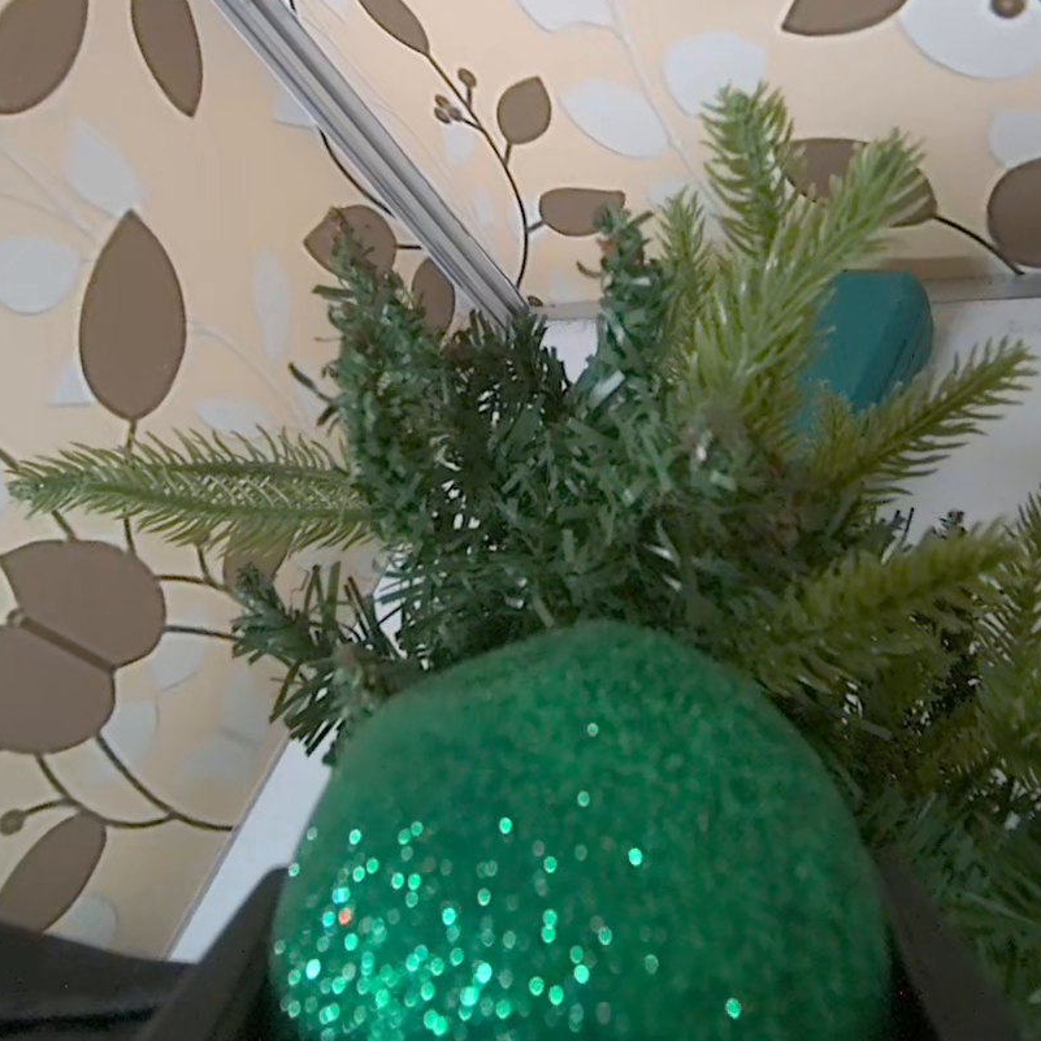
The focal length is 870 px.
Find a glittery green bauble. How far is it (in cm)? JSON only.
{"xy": [584, 961], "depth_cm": 6.6}
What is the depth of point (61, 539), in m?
0.662
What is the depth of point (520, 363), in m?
0.177
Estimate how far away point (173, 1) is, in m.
0.696
